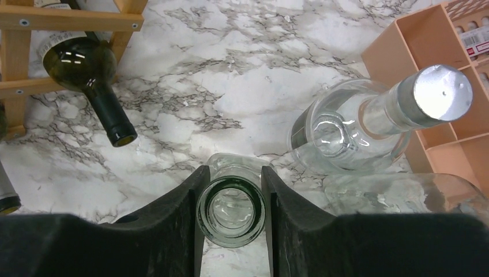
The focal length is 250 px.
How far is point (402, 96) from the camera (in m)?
0.14
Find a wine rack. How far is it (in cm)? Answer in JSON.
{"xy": [24, 18], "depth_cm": 21.7}
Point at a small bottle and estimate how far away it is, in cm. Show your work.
Pixel: (231, 201)
Opposite edges: (199, 196), (264, 206)
Size in pixels = √((264 - 199)² + (206 - 196)²) = 66 px
Actual size ≈ 2.7 cm
Distance from the camera = focal length · actual size / size in pixels = 250 · 2.7 / 66 = 10.2 cm
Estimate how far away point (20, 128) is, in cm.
34.8
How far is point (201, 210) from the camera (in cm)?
10.3
